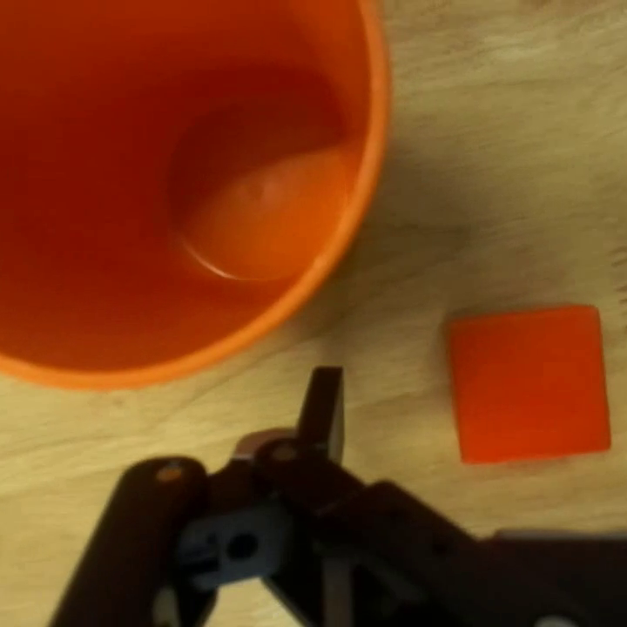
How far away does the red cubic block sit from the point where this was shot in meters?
0.143
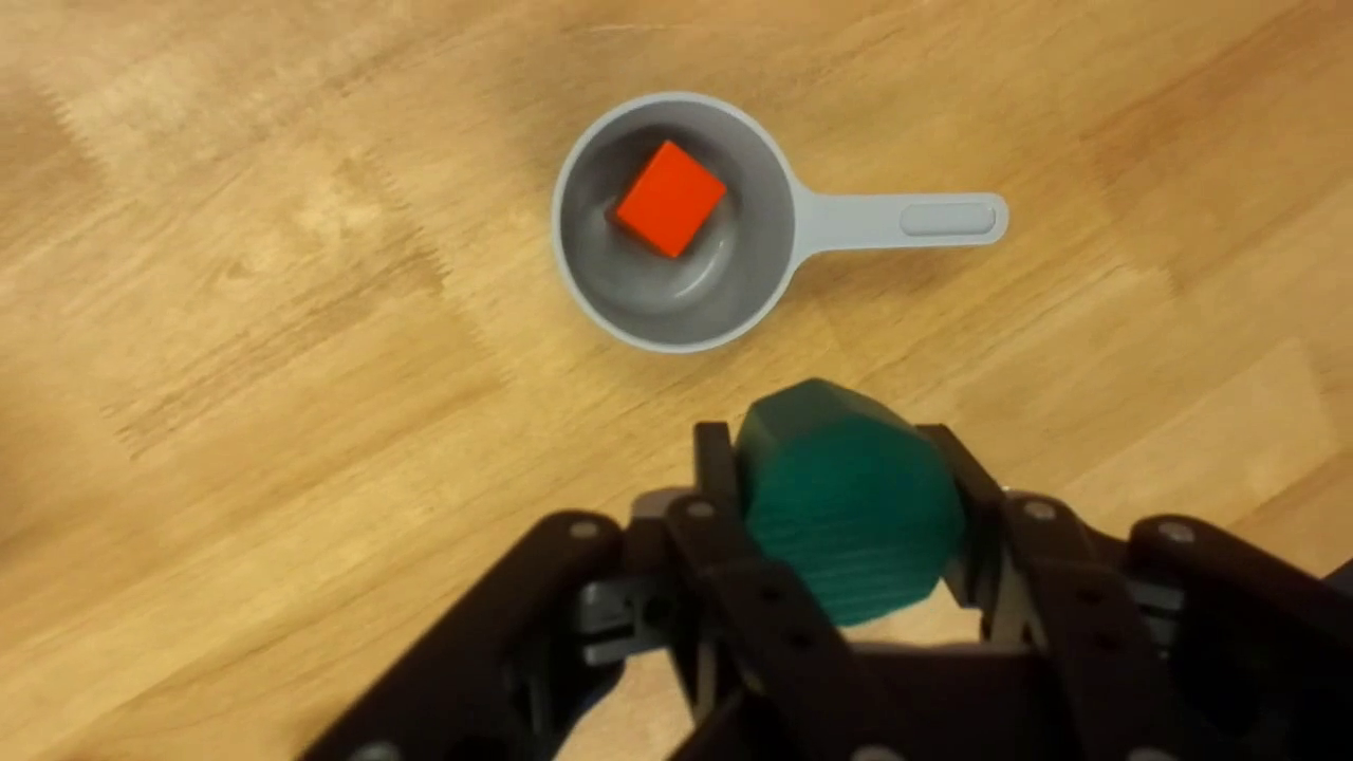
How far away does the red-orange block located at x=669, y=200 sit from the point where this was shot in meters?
0.279
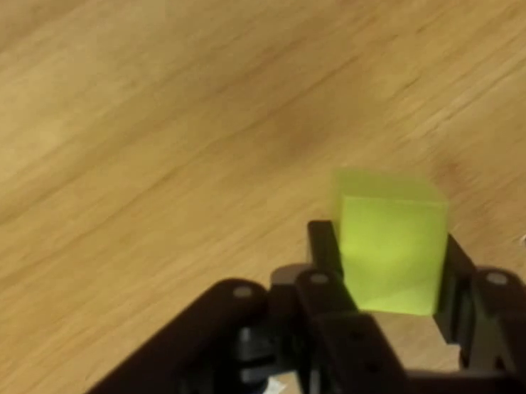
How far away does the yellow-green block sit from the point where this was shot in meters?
0.144
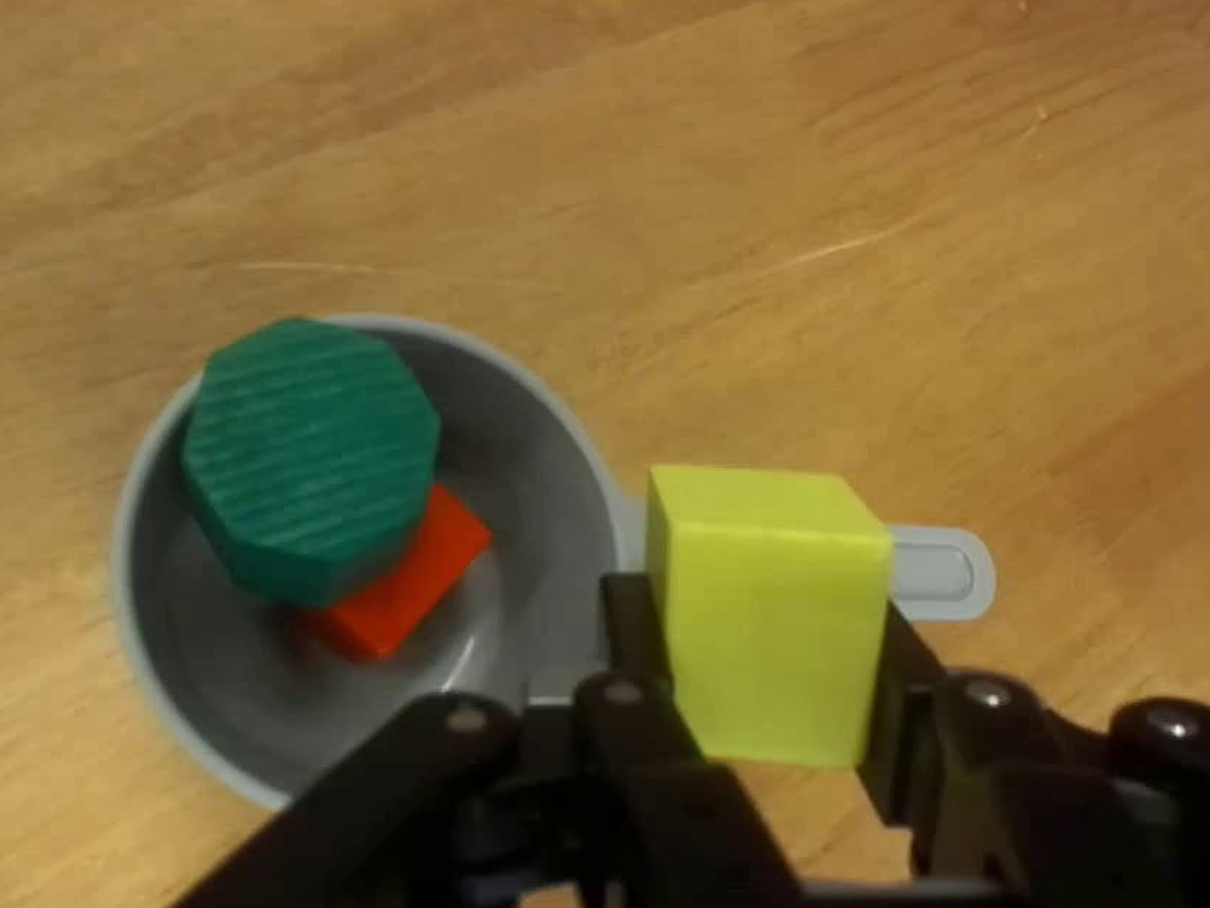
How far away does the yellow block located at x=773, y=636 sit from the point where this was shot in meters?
0.146
